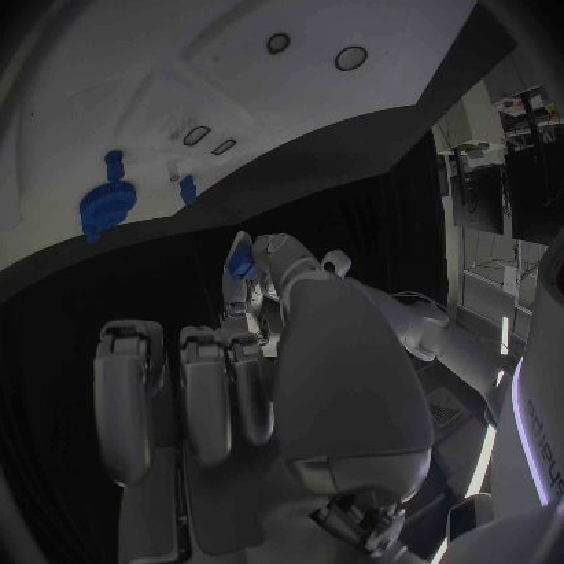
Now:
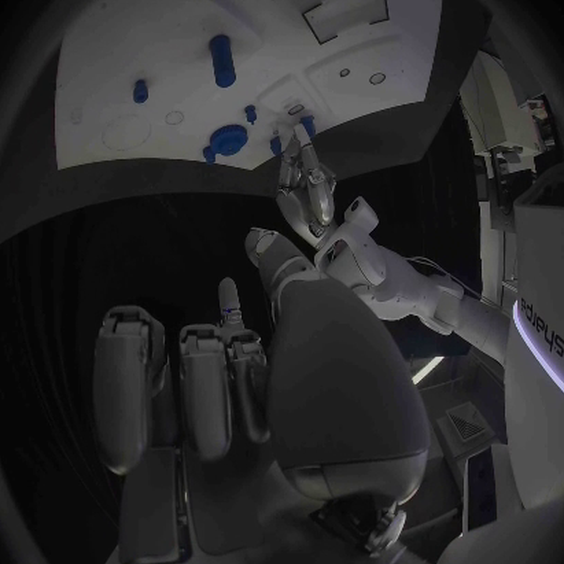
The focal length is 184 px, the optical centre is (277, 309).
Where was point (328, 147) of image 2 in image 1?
[272, 172]
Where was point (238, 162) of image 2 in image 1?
[147, 214]
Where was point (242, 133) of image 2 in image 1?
[124, 193]
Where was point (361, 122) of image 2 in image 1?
[317, 138]
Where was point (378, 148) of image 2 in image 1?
[338, 166]
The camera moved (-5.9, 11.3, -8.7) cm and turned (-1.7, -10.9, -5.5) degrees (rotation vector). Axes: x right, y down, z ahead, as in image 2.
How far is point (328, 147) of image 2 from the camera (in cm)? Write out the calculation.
Match in image 1: (272, 172)
Lens distortion: too large to triangulate
Estimated depth ≈ 37.1 cm
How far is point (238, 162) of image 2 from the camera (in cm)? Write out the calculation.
Match in image 1: (147, 214)
Lens distortion: too large to triangulate
Estimated depth ≈ 34.8 cm
